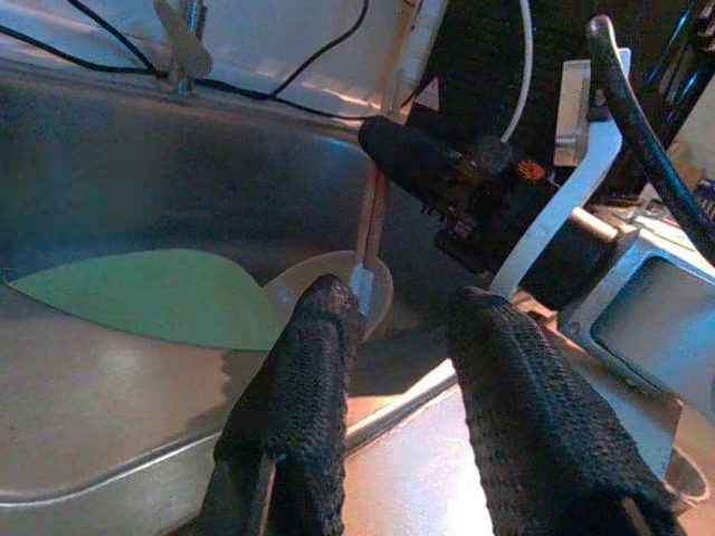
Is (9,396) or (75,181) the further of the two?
(75,181)

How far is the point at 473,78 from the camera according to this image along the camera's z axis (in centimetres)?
58.4

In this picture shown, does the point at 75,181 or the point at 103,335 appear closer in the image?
the point at 103,335

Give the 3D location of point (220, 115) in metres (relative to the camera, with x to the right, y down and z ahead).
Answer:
(-0.155, -0.166, 0.488)

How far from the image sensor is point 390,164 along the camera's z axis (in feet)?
0.681

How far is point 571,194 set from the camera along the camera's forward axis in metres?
0.160

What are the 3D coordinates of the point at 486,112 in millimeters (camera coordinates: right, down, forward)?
(159, -199, 574)

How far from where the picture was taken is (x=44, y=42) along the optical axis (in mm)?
419

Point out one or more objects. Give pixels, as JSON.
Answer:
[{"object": "pale round dish", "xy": [385, 292]}]

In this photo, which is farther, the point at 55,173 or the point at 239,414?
the point at 55,173

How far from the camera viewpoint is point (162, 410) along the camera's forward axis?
0.119 meters

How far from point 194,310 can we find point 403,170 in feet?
0.919

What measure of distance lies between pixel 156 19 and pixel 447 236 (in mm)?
449

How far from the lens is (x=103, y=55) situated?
1.484 feet

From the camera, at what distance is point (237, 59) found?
0.567m

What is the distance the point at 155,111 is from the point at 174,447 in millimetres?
411

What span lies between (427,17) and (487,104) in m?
0.167

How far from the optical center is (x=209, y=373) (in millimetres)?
137
